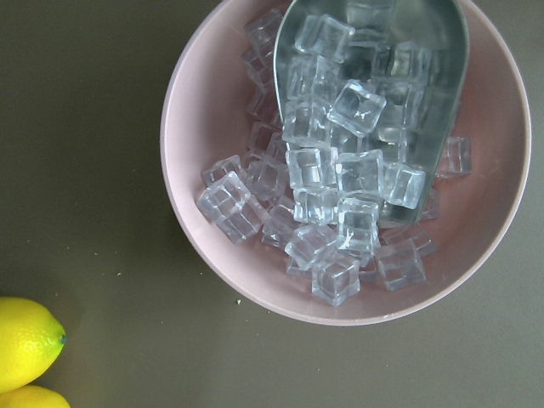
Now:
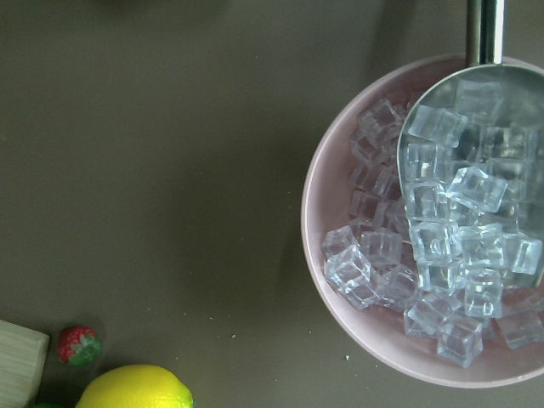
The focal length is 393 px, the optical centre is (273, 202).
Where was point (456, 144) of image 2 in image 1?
[341, 60]
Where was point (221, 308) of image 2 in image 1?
[107, 243]
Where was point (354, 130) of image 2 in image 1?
[247, 49]
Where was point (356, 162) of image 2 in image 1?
[253, 88]
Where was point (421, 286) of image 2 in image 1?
[297, 217]
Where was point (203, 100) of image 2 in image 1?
[97, 12]
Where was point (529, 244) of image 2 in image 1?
[411, 174]
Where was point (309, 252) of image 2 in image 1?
[168, 167]
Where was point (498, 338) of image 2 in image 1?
[379, 280]
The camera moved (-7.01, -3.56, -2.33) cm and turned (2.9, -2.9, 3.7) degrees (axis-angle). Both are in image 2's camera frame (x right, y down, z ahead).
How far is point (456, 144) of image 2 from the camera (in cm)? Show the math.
In image 1: (341, 60)
Lens distortion: small
With the camera's turn undone = (341, 60) rotated by (-2.9, 2.9, -3.7) degrees = (352, 76)
Shift in x = 352 - 456 = -104 px
Pixels from centre = 352 - 273 = 79 px
Depth = (focal length * move right - pixels from centre * move ahead) / shift = (393 * (-7.01) - 79 * (-2.33)) / (-104) = (-2754.93 - (-184.07)) / (-104) = -2570.86 / (-104) = 24.7 cm
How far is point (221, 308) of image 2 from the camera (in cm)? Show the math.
In image 1: (107, 243)
Lens distortion: small
With the camera's turn undone = (107, 243) rotated by (-2.9, 2.9, -3.7) degrees = (132, 272)
Shift in x = 132 - 221 = -89 px
Pixels from centre = 132 - 273 = -141 px
Depth = (focal length * move right - pixels from centre * move ahead) / shift = (393 * (-7.01) - (-141) * (-2.33)) / (-89) = (-2754.93 - 328.53) / (-89) = -3083.46 / (-89) = 34.6 cm
